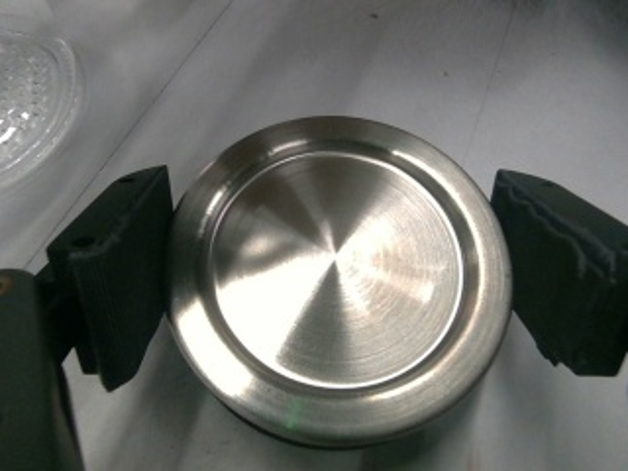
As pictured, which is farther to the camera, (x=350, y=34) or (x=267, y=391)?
(x=350, y=34)

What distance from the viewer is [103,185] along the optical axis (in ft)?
0.362

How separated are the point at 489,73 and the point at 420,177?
2.70 inches

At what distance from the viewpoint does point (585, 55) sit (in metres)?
0.142

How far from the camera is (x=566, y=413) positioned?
95 mm

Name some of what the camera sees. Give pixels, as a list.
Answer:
- round brushed-steel lid (334, 285)

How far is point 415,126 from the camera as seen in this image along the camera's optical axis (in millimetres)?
124

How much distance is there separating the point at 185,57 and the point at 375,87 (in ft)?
0.194

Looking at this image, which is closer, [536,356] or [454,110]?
[536,356]

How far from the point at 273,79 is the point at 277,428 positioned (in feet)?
0.319

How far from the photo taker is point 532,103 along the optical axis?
0.431ft

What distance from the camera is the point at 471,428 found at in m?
0.092

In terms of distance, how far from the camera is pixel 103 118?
4.68 inches

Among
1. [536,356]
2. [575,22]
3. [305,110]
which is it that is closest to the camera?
[536,356]

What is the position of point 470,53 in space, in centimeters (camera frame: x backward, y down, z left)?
(-13.8, -5.9, -5.0)

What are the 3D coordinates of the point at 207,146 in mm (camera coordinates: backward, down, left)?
(-117, -25, 30)

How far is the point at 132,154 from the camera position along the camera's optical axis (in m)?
0.115

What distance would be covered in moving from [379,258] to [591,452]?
0.063m
